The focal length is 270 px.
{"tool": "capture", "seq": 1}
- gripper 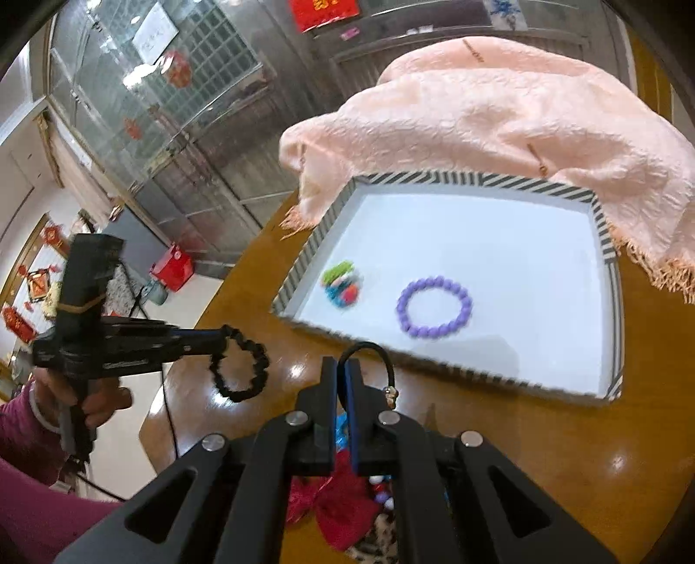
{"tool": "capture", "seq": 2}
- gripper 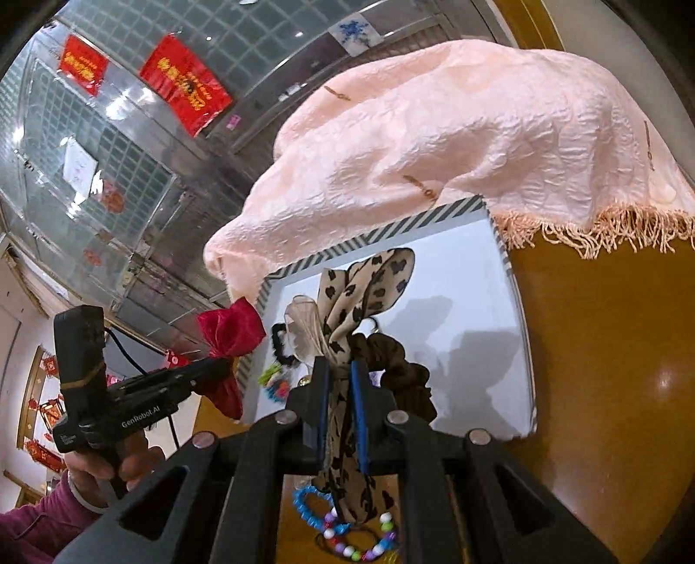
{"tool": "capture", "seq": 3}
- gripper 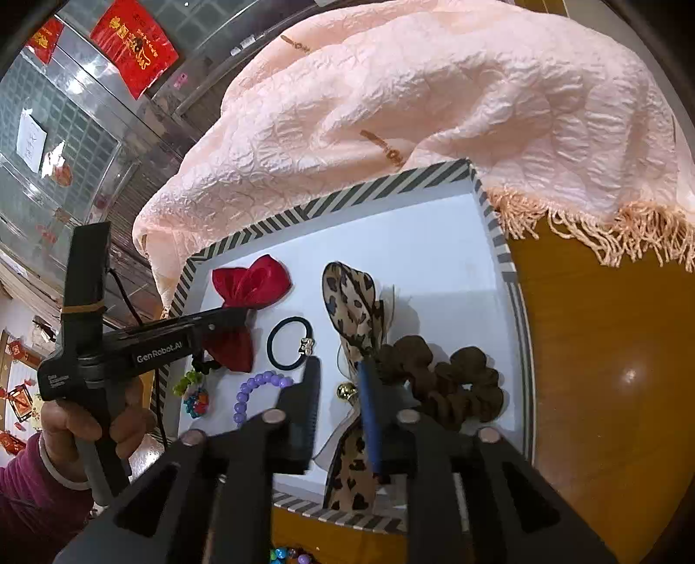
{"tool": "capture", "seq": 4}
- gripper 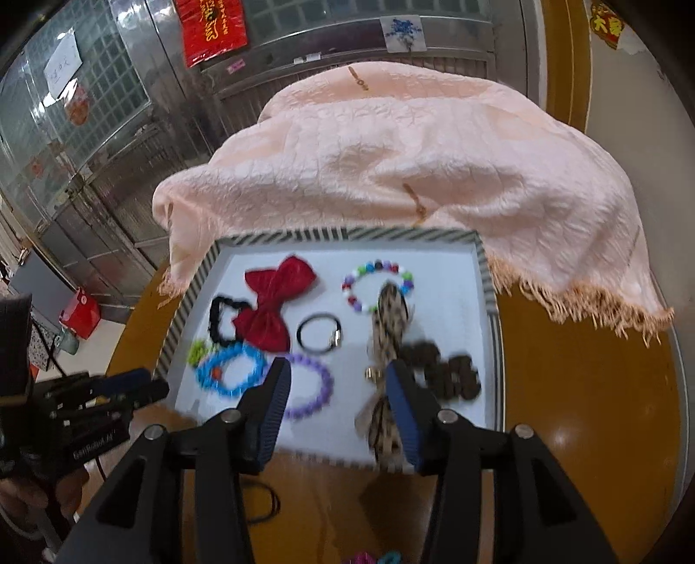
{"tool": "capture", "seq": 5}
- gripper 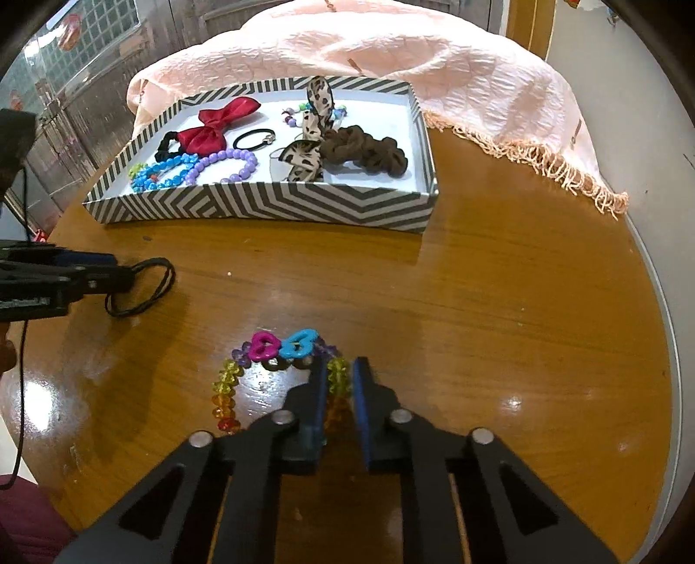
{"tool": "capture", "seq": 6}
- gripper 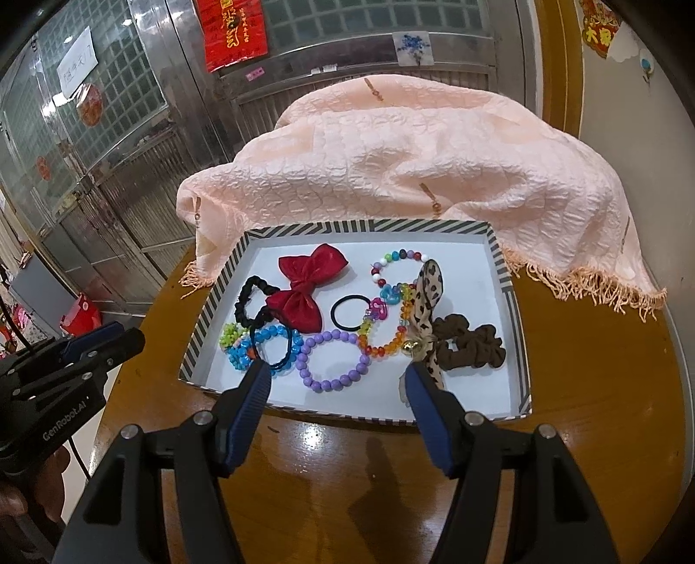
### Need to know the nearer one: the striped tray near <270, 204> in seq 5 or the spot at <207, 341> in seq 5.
the spot at <207, 341> in seq 5

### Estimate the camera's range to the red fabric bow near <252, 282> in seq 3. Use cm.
about 23.4 cm

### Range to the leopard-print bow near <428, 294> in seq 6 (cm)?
about 23.1 cm

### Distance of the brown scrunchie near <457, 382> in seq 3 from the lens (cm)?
about 11.9 cm

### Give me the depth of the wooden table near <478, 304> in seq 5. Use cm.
about 14.3 cm

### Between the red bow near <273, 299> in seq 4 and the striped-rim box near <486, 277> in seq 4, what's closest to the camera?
the striped-rim box

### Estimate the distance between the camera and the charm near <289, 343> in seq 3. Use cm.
about 20.8 cm

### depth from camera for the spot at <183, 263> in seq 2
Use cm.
about 107.4 cm

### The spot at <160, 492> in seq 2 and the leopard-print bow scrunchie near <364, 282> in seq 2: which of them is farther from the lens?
the leopard-print bow scrunchie near <364, 282> in seq 2

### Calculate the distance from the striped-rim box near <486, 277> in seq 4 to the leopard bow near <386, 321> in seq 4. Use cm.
about 10.7 cm

